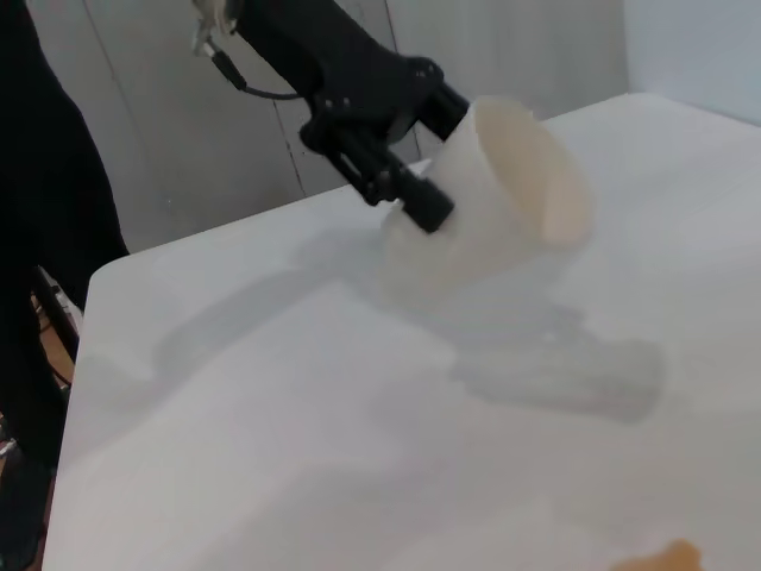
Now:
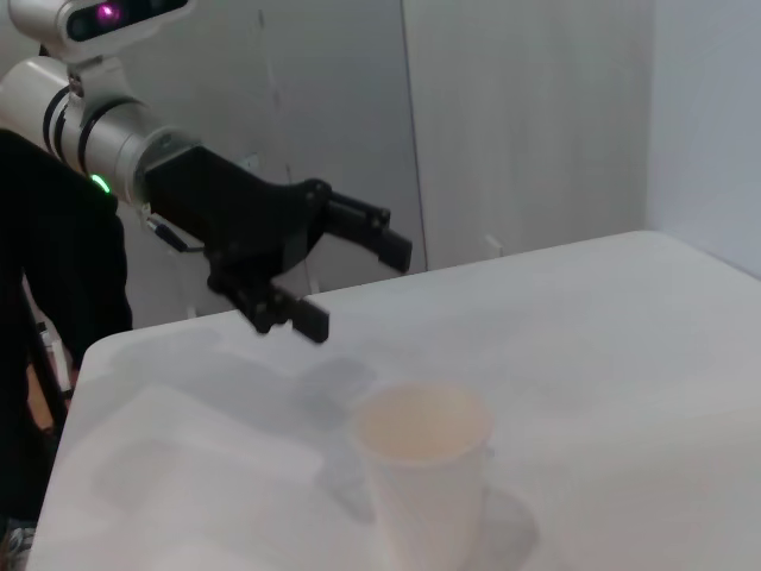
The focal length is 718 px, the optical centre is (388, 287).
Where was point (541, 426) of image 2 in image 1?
[536, 285]
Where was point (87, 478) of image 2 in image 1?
[105, 386]
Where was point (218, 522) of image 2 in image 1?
[233, 406]
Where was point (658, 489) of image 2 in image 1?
[651, 323]
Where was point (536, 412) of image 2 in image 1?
[531, 273]
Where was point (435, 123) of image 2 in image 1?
[415, 28]
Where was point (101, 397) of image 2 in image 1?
[109, 317]
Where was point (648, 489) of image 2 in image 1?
[642, 324]
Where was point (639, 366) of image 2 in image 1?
[629, 220]
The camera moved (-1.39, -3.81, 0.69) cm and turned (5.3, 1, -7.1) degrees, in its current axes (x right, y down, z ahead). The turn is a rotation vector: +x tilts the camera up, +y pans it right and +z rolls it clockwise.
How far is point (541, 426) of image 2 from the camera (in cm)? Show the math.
Match in image 1: (536, 285)
Lens distortion: small
Corrected for the turn = (536, 285) rotated by (-5.3, -1, 7.1) degrees = (519, 369)
Parallax in y = 369 - 426 = -57 px
Pixels from centre = 369 - 287 = 82 px
Depth = (focal length * move down - pixels from centre * move ahead) / parallax = (718 * (-3.81) - 82 * 0.69) / (-57) = (-2735.58 - 56.58) / (-57) = -2792.16 / (-57) = 49.0 cm
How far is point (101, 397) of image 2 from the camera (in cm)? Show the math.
Match in image 1: (109, 317)
Lens distortion: small
Corrected for the turn = (109, 317) rotated by (-5.3, -1, 7.1) degrees = (87, 348)
Parallax in y = 348 - 397 = -49 px
Pixels from centre = 348 - 287 = 61 px
Depth = (focal length * move down - pixels from centre * move ahead) / parallax = (718 * (-3.81) - 61 * 0.69) / (-49) = (-2735.58 - 42.09) / (-49) = -2777.67 / (-49) = 56.7 cm
